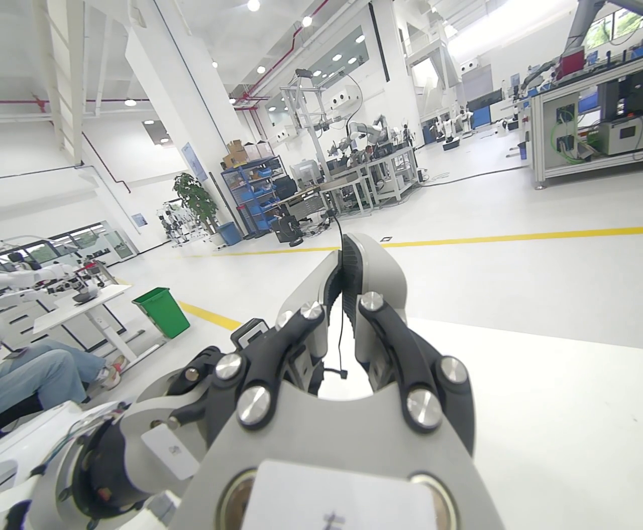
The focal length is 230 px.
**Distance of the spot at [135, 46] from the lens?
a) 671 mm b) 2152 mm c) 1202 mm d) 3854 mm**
d

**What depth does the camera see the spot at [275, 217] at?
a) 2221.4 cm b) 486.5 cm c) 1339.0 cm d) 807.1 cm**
b

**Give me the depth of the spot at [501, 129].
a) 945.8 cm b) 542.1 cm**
b

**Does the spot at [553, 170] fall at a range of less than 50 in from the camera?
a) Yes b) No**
b

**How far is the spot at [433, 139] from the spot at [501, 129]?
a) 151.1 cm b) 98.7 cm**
a

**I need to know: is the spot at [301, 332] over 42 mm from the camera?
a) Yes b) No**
a

